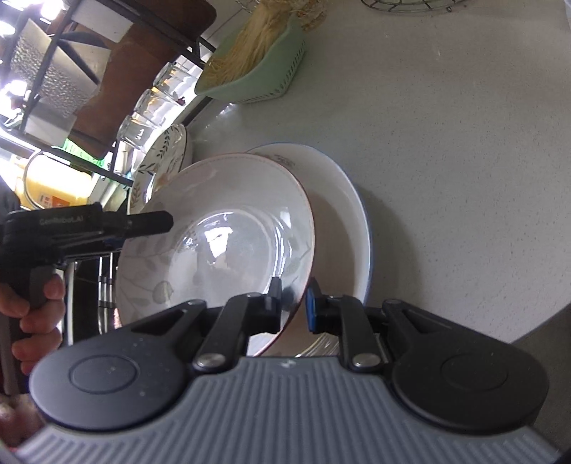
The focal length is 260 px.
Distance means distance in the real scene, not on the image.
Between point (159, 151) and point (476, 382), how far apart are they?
51.3 cm

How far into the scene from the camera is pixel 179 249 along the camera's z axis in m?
0.209

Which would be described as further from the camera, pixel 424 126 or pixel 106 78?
pixel 106 78

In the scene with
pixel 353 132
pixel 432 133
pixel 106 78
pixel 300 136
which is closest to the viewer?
pixel 432 133

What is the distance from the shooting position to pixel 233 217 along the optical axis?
19.7 cm

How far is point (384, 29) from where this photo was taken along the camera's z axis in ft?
0.769

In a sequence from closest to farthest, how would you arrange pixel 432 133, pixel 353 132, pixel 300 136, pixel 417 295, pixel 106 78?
pixel 417 295 → pixel 432 133 → pixel 353 132 → pixel 300 136 → pixel 106 78

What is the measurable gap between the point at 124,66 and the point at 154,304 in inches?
15.84

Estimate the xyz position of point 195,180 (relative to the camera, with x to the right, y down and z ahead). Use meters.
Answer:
(-0.074, -0.030, 0.201)

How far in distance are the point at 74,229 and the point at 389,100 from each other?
0.884ft

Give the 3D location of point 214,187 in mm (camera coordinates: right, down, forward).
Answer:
(-58, -25, 200)

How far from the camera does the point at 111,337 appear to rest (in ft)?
0.179

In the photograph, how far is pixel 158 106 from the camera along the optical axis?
422mm

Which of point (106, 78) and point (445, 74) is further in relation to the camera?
point (106, 78)

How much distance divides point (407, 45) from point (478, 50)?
0.251 ft

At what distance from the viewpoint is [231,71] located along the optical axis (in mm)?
281

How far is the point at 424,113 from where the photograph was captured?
18.6 centimetres

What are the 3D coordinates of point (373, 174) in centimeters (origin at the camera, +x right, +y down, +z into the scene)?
(6.7, -3.5, 20.0)

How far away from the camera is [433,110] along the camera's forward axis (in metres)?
0.182

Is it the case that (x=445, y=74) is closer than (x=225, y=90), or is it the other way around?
(x=445, y=74)

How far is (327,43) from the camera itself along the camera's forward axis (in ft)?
0.924

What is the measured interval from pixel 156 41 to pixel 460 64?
1.397 feet

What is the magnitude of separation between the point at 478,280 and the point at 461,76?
17.2 cm
